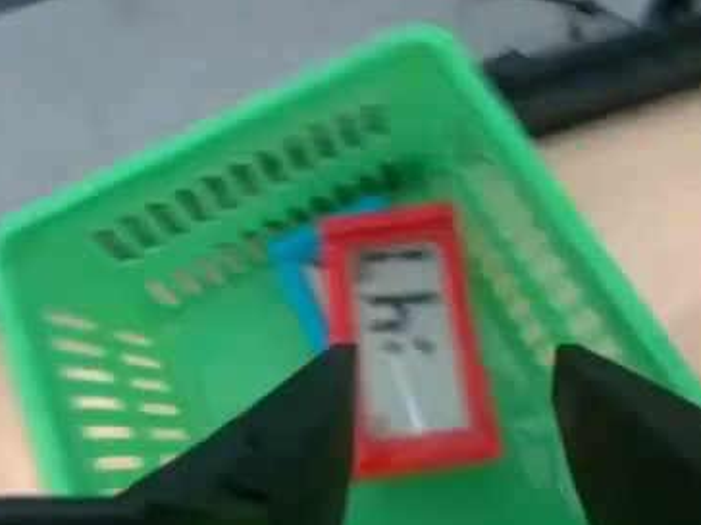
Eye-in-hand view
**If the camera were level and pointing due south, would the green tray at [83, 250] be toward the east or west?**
east

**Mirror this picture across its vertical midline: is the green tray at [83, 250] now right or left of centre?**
right

